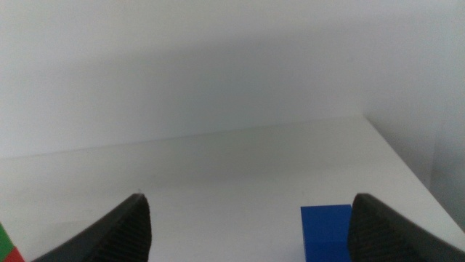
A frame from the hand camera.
How far are the tips of the gripper jaws from the green cube at x=3, y=239? Roughly is fine. Write numbers in words.
Thirty-three centimetres.
